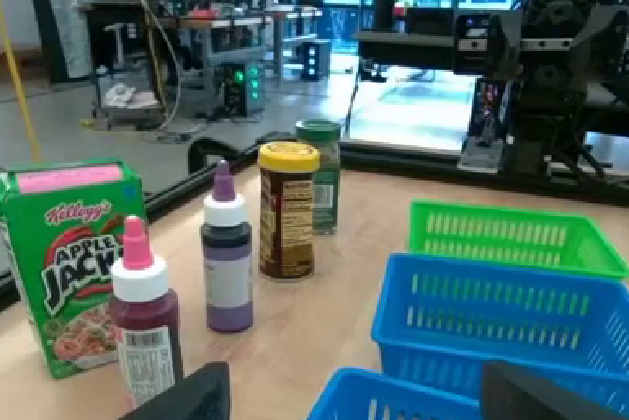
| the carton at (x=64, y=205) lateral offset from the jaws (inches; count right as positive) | -5.6 |
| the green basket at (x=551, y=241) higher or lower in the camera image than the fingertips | higher |
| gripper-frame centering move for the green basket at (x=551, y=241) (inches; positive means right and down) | 8.0, 2.5 |
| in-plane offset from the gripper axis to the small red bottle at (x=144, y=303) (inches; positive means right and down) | -3.5, 1.7 |
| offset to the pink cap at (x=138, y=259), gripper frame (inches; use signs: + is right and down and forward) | -3.6, 0.8, 6.0 |
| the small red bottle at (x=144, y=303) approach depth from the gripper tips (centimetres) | 14.7 |
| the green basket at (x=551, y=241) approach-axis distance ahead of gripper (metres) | 0.345 |
